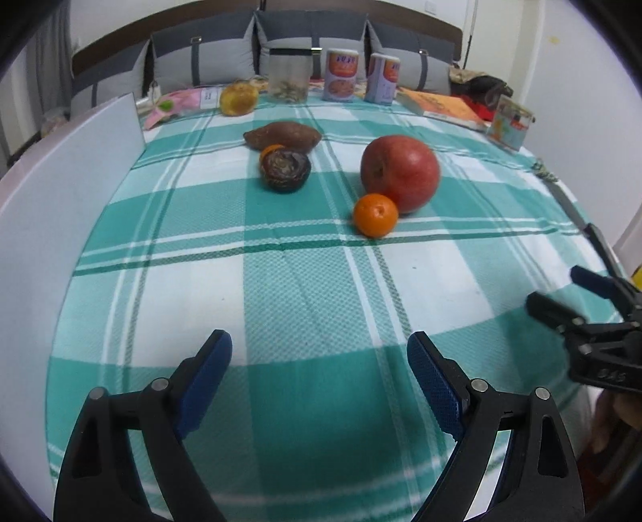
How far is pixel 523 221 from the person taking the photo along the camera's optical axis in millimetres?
227

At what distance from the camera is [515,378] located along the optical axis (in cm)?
11.5

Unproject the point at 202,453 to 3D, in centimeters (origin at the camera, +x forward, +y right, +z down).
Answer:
(8.7, -5.7, 9.4)

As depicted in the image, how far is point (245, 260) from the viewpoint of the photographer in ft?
0.534

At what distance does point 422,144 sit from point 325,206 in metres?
0.097

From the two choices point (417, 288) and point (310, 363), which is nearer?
point (310, 363)

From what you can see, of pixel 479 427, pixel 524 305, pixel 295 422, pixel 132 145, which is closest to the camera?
pixel 479 427

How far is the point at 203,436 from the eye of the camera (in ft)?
0.305

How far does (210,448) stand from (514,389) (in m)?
0.185

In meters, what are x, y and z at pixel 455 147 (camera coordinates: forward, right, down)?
(0.339, 0.233, -0.200)

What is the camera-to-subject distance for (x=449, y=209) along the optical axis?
0.719 feet

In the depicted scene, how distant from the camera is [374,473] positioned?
0.087 meters

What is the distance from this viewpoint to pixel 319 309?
0.472 ft

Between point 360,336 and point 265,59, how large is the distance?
4.330 feet

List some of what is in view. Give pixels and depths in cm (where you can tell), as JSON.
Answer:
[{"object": "orange", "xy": [375, 214], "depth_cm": 17.0}, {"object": "white box", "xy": [60, 200]}, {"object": "dark fruit", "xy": [285, 170], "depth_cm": 20.0}, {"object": "apple", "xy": [400, 172], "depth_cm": 16.7}]

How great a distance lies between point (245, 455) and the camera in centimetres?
9.0

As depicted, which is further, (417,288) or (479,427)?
(417,288)

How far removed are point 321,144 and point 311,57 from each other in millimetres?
261
